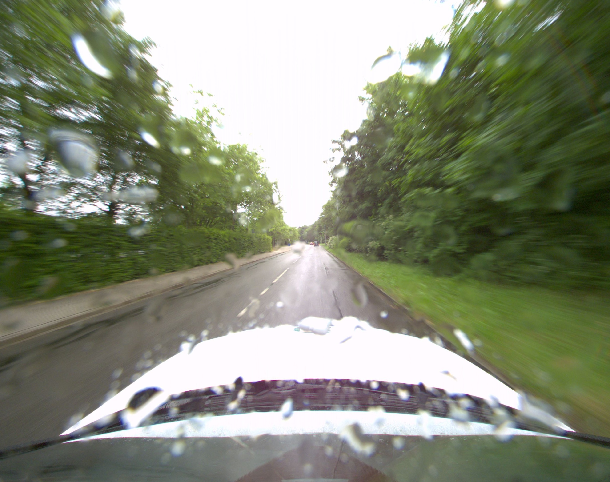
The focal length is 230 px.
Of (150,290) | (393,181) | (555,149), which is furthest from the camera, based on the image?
(393,181)

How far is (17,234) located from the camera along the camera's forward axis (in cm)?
565

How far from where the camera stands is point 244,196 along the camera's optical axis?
22.3 m

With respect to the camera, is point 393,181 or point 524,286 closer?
point 524,286

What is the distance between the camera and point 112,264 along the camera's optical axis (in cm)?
822

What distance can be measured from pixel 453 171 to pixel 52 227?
10.7 m

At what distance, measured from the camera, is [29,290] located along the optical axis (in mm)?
5839

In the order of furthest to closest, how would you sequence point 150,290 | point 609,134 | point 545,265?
point 150,290 → point 545,265 → point 609,134

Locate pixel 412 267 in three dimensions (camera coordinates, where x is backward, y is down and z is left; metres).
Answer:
(-8.73, 1.07, -3.94)

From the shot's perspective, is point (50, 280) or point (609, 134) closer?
point (609, 134)

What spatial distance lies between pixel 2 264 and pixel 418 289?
985 centimetres

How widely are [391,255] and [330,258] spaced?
9.69 m

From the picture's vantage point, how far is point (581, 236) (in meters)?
4.16

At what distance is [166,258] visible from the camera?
1122 cm

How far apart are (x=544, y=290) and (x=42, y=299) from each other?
38.8ft

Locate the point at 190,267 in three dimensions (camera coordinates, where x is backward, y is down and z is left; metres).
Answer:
(-13.16, 1.55, 6.88)

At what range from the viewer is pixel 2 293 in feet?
17.6

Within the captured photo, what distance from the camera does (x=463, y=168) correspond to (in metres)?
4.84

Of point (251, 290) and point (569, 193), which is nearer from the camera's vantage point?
point (569, 193)

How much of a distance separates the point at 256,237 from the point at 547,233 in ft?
85.4

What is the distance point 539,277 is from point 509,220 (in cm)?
220

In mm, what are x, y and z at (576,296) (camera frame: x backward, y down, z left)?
(-3900, 961, -4562)

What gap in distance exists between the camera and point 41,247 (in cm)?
608
